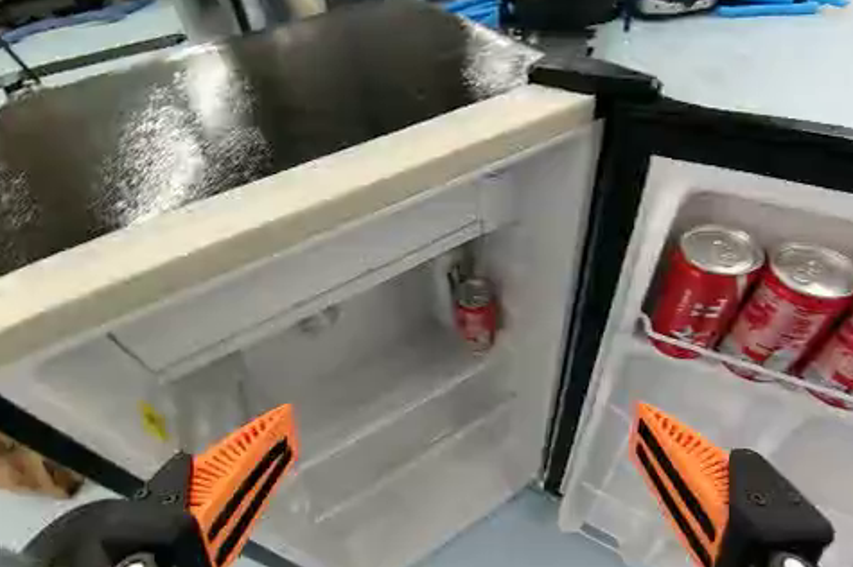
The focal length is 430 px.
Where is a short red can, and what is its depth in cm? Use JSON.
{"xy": [810, 284], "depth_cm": 27.7}
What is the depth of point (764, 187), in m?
0.285
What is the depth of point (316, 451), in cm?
56.4
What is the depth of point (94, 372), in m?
0.291
